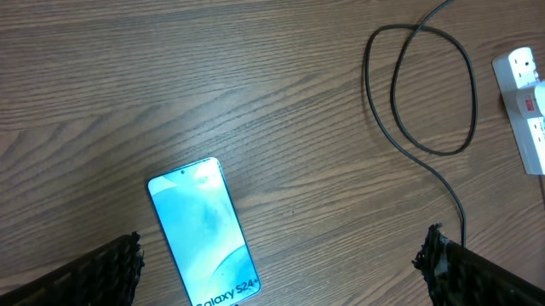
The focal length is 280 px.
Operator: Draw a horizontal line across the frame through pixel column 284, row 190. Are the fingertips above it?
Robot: no
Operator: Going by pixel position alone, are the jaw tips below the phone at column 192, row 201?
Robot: yes
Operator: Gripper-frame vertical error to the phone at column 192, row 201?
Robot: down 9.6 cm
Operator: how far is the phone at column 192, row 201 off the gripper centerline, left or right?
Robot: left 8.3 cm
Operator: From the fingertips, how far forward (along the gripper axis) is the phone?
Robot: 16.1 cm
